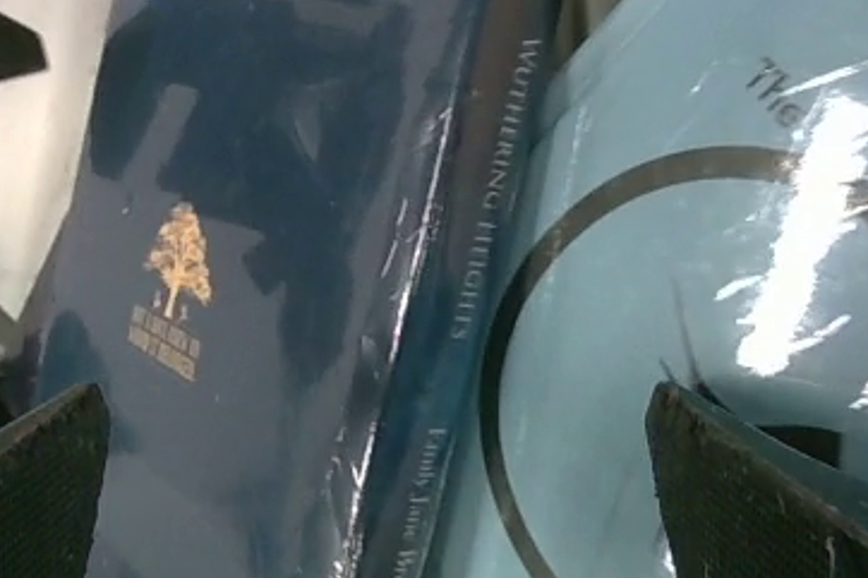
Query: Going left to right through the image, is the navy book @ (272, 281) the first of the navy book @ (272, 281) and the light blue book @ (847, 166) you would count?
[A] no
[B] yes
Result: [B] yes
Query: For someone facing the camera, would it be right to tell them the light blue book @ (847, 166) is on their left compared to the navy book @ (272, 281)?
[A] no
[B] yes
Result: [B] yes
Query: Suppose the image is a map with north at the bottom. Is the navy book @ (272, 281) north of the light blue book @ (847, 166)?
[A] yes
[B] no
Result: [A] yes
